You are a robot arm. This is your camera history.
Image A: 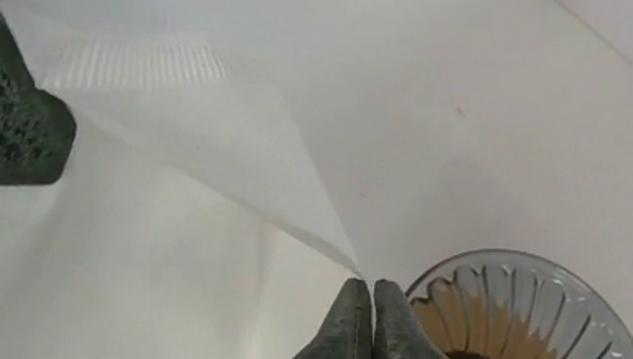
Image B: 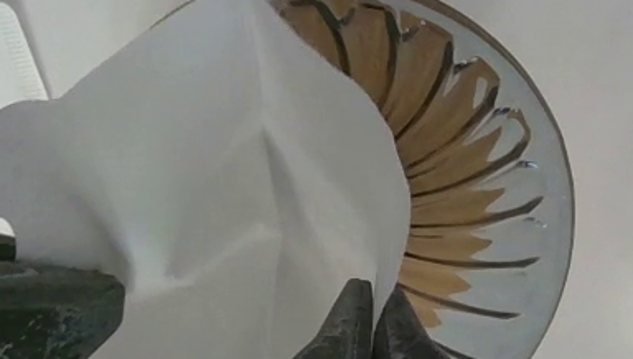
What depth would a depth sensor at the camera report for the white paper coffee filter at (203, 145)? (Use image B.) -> 0.132 m
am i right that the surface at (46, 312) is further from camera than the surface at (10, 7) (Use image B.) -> No
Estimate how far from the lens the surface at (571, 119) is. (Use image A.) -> 0.555 m
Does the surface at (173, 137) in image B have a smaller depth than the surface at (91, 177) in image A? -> Yes
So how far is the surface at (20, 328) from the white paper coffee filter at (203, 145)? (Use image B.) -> 0.044 m
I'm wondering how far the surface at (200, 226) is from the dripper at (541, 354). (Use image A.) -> 0.223 m
